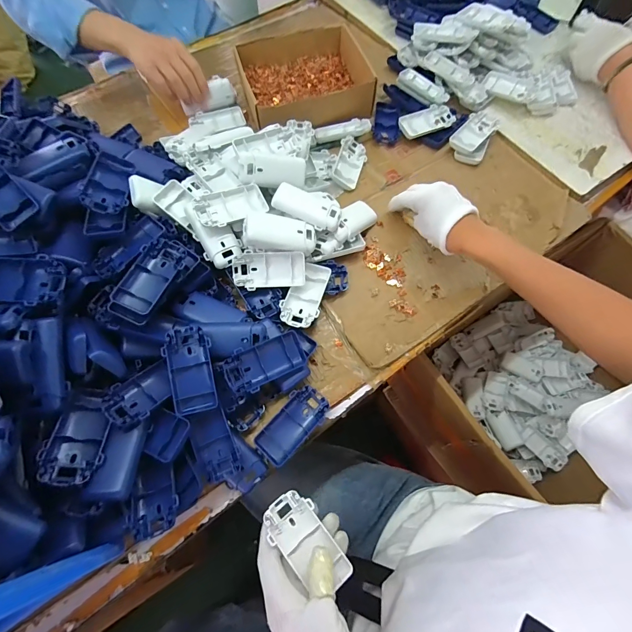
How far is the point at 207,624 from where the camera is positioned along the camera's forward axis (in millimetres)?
545

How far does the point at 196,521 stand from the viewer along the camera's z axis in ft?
1.280

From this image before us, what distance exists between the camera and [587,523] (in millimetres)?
263

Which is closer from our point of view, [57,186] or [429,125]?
[57,186]

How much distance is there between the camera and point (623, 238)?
634 millimetres

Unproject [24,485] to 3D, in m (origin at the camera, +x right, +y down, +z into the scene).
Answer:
(-0.275, 0.160, 0.326)

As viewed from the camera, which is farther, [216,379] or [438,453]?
[438,453]

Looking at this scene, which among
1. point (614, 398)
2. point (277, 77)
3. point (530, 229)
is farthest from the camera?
point (277, 77)

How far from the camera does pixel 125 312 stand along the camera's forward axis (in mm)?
387

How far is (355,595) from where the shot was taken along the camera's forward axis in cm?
44.0

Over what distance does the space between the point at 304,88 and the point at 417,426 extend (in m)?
0.732

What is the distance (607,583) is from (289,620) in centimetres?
23.9

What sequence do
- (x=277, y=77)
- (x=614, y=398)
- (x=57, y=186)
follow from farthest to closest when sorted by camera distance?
(x=277, y=77) → (x=57, y=186) → (x=614, y=398)

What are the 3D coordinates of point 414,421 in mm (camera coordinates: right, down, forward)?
(225, 241, 787)

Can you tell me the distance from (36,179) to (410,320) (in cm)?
50.0

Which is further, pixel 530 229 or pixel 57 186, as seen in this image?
pixel 530 229

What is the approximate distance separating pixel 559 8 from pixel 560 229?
549 millimetres

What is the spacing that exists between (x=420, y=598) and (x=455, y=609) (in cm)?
4.9

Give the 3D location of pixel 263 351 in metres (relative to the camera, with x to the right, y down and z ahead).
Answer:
(-0.062, 0.043, 0.412)

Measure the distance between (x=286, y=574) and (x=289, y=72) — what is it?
2.509 ft

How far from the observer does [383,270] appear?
1.655 ft

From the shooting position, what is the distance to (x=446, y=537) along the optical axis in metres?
0.401

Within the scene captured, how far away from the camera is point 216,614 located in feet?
1.853
